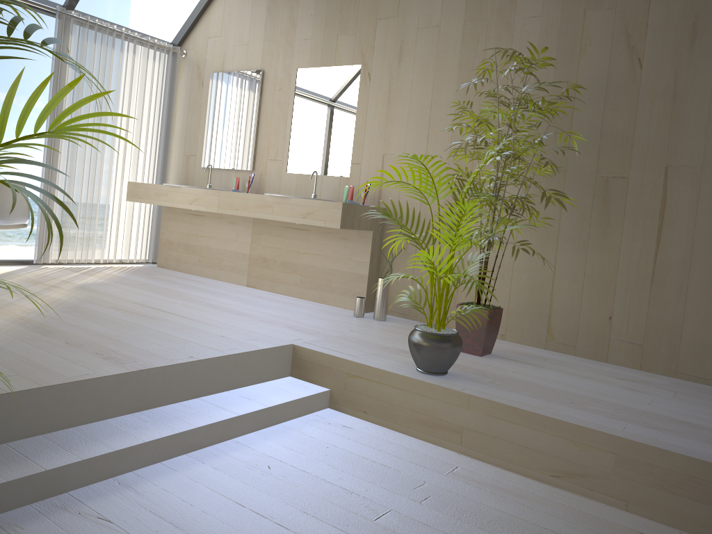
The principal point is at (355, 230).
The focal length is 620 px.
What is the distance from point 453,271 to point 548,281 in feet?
3.52

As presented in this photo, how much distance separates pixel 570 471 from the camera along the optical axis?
2383mm

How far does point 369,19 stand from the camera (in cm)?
468

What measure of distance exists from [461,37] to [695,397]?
2.63 metres

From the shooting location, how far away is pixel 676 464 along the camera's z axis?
217 cm

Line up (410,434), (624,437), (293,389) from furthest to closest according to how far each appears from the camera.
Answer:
(293,389) > (410,434) > (624,437)

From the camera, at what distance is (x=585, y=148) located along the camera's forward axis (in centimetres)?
372

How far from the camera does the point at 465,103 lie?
4189 millimetres

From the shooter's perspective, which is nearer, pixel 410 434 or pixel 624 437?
pixel 624 437

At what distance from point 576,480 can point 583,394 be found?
0.55m

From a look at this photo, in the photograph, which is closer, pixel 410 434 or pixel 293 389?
pixel 410 434

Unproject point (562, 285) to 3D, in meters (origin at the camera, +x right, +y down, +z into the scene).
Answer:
(1.26, 0.34, 3.76)

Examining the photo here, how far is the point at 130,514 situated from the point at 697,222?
3084 mm

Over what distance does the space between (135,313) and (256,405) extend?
123 cm

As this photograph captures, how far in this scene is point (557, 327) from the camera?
149 inches

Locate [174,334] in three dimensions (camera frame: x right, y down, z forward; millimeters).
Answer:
(-935, 535, 3164)

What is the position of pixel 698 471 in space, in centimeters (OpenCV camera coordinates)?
(119, 84, 213)

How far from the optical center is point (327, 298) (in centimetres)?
464

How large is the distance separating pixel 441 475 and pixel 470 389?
17.1 inches

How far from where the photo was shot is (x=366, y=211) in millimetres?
4329

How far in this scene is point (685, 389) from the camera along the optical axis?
3157mm

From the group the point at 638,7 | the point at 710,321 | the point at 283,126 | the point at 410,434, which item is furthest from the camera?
the point at 283,126

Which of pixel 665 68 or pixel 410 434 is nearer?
pixel 410 434
